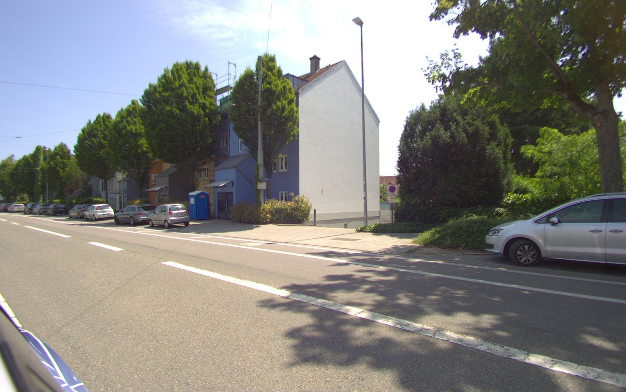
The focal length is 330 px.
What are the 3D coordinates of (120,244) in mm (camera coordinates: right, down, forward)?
(-6675, 1692, 11542)

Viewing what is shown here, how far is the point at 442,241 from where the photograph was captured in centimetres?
1085

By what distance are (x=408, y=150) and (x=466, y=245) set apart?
266 inches

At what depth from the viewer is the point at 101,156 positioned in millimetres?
40623

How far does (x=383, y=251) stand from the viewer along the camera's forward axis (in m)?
10.3

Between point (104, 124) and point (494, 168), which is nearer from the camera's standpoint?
point (494, 168)

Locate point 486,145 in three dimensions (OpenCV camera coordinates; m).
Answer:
(7.78, -2.10, 14.21)

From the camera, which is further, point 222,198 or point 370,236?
point 222,198

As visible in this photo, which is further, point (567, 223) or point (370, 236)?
point (370, 236)

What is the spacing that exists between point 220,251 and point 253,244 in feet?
7.02

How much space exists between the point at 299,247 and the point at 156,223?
46.5 feet

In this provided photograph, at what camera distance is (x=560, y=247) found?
7.27 m

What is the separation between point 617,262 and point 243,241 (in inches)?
438

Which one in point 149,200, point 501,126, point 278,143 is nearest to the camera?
point 501,126

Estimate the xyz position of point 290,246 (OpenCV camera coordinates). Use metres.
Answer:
(-0.64, 1.80, 11.77)

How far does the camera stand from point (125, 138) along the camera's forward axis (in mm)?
34373

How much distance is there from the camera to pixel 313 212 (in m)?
24.8

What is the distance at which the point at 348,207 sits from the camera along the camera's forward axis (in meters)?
28.3

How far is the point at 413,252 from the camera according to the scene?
33.0ft

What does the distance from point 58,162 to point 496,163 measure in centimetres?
6338

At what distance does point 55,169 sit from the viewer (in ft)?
177

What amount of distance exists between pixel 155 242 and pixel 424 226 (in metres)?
11.5

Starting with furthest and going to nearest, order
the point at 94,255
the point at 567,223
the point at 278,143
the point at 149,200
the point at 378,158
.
the point at 149,200, the point at 378,158, the point at 278,143, the point at 94,255, the point at 567,223
